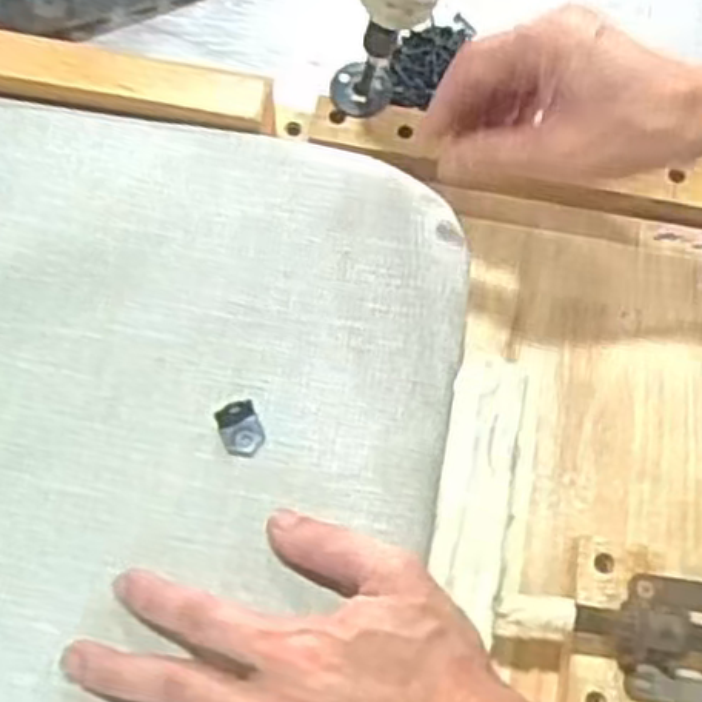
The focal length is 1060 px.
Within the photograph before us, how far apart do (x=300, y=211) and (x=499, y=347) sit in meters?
0.132

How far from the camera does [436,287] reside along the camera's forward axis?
518 mm

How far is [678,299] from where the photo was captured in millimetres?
585

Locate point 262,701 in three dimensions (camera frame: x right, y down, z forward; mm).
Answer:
(-33, 131, 415)

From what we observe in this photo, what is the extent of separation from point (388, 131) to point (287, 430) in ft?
0.649

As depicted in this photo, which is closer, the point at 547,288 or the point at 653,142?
the point at 653,142

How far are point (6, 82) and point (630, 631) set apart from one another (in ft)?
1.355

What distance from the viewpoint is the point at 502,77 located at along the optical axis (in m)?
0.462

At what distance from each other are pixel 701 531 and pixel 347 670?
8.76 inches

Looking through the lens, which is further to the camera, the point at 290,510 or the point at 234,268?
the point at 234,268

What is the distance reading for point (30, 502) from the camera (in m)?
0.474

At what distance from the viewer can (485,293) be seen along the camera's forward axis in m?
0.581

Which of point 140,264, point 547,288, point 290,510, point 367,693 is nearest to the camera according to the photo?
point 367,693

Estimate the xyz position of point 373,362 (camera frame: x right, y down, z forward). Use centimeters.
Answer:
(1.1, 0.5, 50.0)

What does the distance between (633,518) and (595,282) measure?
13.0cm

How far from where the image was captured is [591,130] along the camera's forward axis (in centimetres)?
44.0

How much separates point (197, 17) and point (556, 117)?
0.302 meters

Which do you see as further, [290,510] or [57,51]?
[57,51]

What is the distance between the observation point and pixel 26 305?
0.507m

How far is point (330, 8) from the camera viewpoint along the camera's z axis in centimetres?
65.1

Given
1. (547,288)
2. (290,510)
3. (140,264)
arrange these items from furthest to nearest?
1. (547,288)
2. (140,264)
3. (290,510)

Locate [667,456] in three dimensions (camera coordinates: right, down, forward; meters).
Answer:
(0.166, 0.055, 0.559)

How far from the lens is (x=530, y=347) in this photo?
572 mm
